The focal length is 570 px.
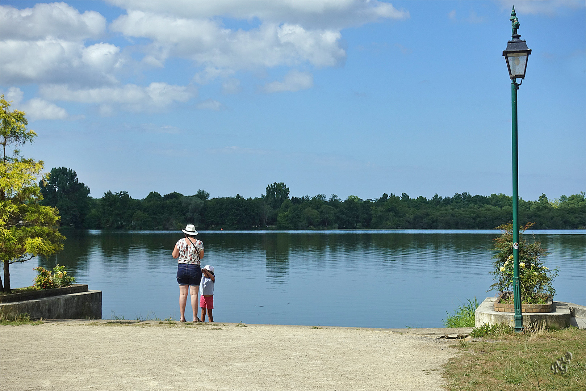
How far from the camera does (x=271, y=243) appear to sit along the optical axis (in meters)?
63.5

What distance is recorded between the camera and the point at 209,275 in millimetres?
11805

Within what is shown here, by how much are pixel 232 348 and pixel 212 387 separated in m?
2.11

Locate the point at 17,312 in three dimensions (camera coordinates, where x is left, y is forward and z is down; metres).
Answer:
(5.34, 10.98, 2.28)

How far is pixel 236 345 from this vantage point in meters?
8.34

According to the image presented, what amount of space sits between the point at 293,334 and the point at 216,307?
12.2 meters

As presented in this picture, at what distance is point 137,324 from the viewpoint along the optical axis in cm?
1048

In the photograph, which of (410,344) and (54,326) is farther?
(54,326)

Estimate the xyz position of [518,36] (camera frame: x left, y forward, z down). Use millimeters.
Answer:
(-4015, 10078, -2841)

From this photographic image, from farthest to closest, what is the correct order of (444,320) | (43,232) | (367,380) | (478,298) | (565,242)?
(565,242), (478,298), (444,320), (43,232), (367,380)

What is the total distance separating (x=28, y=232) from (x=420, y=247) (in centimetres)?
4713

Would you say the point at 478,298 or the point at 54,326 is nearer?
the point at 54,326

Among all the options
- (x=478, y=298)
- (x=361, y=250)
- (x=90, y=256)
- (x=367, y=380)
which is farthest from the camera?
(x=361, y=250)

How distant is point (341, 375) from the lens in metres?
6.58

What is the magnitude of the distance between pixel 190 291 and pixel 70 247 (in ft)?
149

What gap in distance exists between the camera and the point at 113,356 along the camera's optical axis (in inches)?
295

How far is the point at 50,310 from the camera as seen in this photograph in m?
11.9

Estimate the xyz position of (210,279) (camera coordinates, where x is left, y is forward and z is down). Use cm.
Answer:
(174, 1194, 178)

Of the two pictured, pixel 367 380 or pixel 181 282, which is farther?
pixel 181 282

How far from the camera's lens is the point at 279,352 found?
7.86 metres

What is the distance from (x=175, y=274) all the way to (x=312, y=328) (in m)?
22.9

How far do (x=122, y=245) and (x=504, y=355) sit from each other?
175ft

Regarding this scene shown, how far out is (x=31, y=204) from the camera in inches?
493
